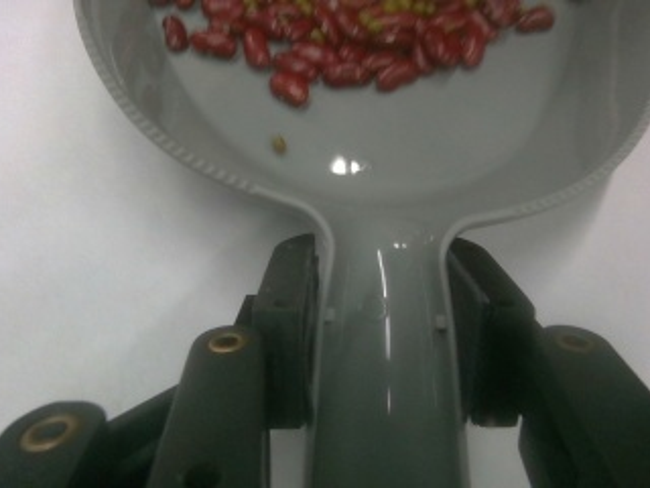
- What distance separates point column 326, row 98 from the camera? Round it.
- Close to 14 cm.
- distance from camera to point column 238, row 362? Round it.
- Its depth is about 7 cm.
- Could you estimate how far point column 11, row 200 is from the camera? Round it.
- It's roughly 13 cm from the lens.
- Of the two, point column 131, row 147 and point column 49, row 401, which one is farther back?
- Point column 131, row 147, it's more distant.
- camera to point column 608, row 108 distance pls
Round it.
- The camera is 13 cm from point column 608, row 108.
- What's the depth of point column 391, row 263 in this frame? Round it.
- About 9 cm from the camera.
- How far is point column 238, row 362 to point column 131, row 147? Round it.
- They're about 10 cm apart.
